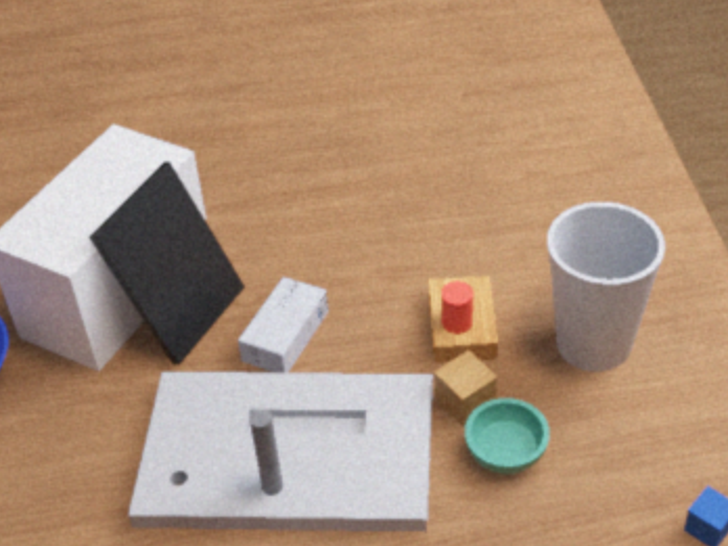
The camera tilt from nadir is 45 deg.
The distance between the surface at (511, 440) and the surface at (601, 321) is 9.5 cm.
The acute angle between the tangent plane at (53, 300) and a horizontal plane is 90 deg.
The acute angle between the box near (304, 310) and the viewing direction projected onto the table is 29 deg.
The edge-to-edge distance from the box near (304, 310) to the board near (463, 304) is 7.1 cm.
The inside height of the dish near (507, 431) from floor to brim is 1.4 cm.
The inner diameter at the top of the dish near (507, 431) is 4.5 cm.
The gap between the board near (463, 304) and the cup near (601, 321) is 4.0 cm.
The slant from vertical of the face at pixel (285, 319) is 90 deg.
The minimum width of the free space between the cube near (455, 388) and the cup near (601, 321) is 5.8 cm.
